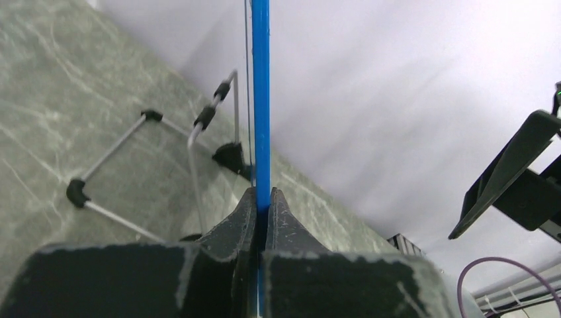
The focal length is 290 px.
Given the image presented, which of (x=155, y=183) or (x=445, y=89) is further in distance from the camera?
(x=445, y=89)

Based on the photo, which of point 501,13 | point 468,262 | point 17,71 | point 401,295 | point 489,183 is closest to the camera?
point 401,295

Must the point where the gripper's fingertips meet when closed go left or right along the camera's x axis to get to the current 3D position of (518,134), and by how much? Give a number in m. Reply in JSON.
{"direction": "right", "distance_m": 0.204}

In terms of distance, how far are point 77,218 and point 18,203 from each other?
0.038m

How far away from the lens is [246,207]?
11.1cm

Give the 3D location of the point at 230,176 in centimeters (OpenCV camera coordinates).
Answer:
(-6.5, 2.1, 37.9)

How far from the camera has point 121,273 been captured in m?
0.032

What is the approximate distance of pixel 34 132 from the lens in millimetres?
245

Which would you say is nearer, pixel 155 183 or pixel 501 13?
pixel 155 183

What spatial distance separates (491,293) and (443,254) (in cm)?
17.4

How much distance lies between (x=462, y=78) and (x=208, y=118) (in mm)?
403

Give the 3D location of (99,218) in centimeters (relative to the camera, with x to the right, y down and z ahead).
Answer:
(-15.0, 4.8, 23.6)

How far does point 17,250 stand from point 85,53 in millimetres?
251

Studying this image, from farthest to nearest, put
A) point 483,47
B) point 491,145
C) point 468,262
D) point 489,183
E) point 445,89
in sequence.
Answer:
point 468,262
point 491,145
point 445,89
point 483,47
point 489,183

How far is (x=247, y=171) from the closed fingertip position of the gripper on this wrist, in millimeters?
246

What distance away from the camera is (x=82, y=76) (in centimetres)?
31.8

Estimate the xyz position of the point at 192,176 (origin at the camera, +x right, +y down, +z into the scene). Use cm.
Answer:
(-10.2, 1.8, 33.2)

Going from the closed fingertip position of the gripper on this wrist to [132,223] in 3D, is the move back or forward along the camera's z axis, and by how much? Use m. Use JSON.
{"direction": "forward", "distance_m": 0.102}

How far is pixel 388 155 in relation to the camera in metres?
0.518

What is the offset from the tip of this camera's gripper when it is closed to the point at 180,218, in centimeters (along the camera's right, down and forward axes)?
(-9.5, 4.1, 13.9)

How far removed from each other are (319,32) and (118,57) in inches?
11.20

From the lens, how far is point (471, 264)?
0.646 m

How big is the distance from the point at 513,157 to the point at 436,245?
0.458m

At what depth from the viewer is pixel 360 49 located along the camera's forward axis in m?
0.429

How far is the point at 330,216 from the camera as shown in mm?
482

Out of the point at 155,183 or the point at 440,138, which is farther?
the point at 440,138

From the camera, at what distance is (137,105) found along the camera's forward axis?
0.347 metres
